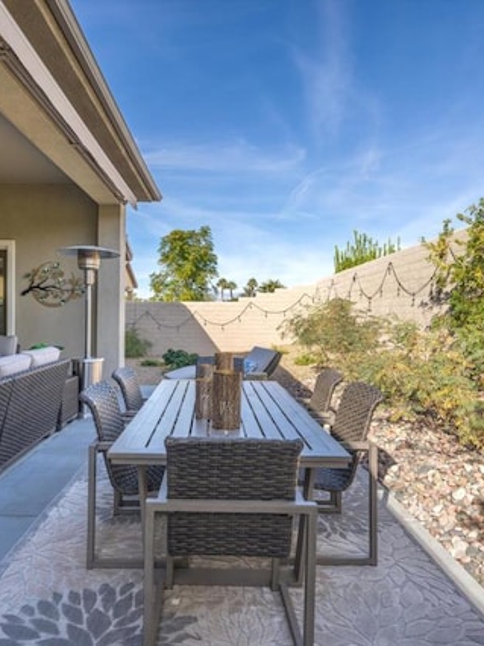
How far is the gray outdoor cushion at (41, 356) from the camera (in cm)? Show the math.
Edges: (22, 352), (61, 351)
True size ≈ 36.7 cm
Apparent size = √((61 - 22)² + (352 - 351)²) = 39 px
Focal length ≈ 460 px
Distance = focal length × true size / apparent size = 460 × 36.7 / 39 = 432.9 cm
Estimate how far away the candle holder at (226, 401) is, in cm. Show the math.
Edges: (226, 372), (225, 432)
True size ≈ 28.2 cm
Apparent size = √((226 - 225)² + (432 - 372)²) = 60 px
Distance = focal length × true size / apparent size = 460 × 28.2 / 60 = 216.2 cm
